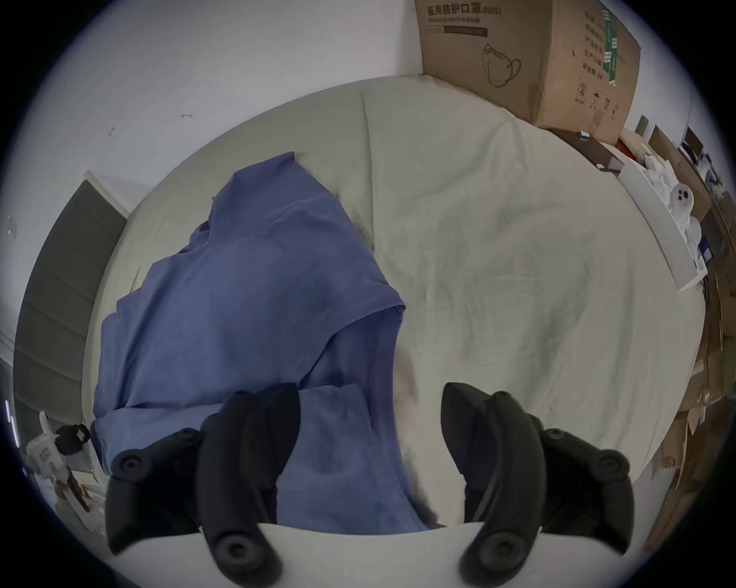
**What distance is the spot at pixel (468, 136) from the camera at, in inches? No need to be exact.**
Roughly 10 inches from the viewpoint.

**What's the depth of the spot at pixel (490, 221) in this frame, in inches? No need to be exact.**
7 inches.

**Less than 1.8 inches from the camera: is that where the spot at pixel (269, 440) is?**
nope

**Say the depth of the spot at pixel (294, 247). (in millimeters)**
The depth is 202 millimeters.

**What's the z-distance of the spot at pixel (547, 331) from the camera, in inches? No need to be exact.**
Close to 5 inches.

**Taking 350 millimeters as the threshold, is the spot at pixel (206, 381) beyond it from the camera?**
nope

